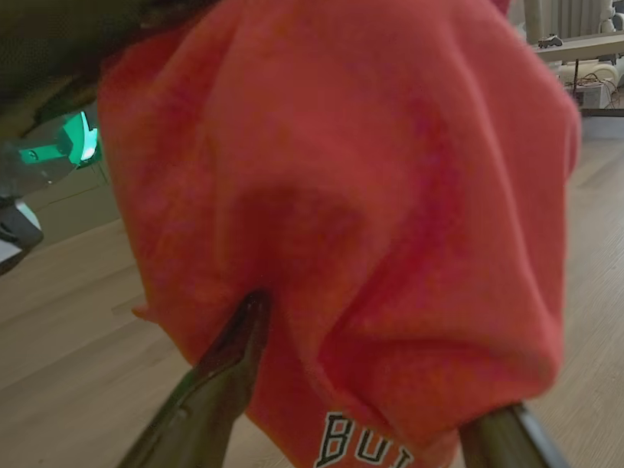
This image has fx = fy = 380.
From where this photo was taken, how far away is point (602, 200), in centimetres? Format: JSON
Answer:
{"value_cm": 125.0}
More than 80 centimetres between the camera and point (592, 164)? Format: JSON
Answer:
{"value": true}
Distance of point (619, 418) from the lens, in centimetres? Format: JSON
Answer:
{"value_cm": 57.1}
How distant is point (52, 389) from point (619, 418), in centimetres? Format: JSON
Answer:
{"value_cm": 131.6}
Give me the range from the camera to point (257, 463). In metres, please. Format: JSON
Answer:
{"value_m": 0.664}
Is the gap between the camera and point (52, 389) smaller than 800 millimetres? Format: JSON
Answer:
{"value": false}
